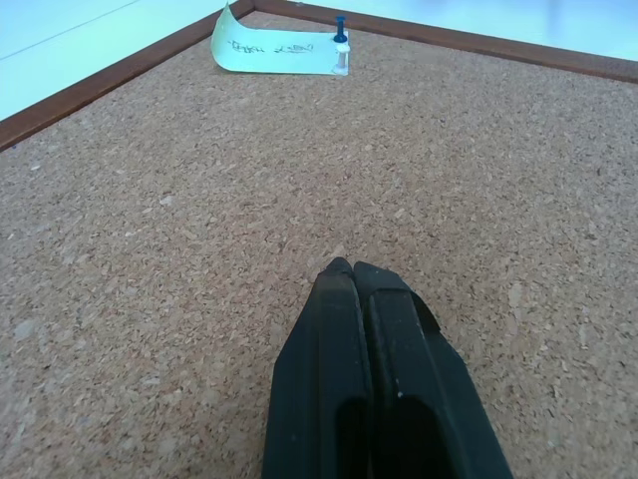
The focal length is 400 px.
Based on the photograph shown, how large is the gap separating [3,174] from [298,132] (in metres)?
0.11

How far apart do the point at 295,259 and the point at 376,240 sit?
25 millimetres

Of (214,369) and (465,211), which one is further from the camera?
(465,211)

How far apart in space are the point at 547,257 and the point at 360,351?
81mm

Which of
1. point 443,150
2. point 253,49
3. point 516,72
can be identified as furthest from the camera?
point 253,49

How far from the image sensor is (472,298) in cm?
10.7

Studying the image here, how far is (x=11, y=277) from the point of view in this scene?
0.371 ft

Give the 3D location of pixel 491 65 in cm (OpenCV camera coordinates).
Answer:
(8.5, -8.8, 19.3)

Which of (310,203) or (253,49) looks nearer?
(310,203)

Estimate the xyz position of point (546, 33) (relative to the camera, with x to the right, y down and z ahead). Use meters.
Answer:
(0.143, -0.132, 0.244)

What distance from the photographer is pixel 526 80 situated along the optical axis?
7.21 inches

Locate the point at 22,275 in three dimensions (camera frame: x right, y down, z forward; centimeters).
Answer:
(-8.7, 1.0, 11.4)

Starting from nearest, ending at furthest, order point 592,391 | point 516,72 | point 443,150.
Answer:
point 592,391, point 443,150, point 516,72

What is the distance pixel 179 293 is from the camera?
10.9 centimetres

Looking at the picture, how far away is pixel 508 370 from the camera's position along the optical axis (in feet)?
0.31

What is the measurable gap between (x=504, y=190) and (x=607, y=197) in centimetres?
3.4

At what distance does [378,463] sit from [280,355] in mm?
25

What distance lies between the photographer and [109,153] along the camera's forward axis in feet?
0.50

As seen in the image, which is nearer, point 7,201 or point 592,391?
point 592,391

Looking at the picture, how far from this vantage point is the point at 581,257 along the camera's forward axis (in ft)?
0.38

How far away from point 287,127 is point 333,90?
36 mm

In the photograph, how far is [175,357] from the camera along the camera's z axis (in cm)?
9.7

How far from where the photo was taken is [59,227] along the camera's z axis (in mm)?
126
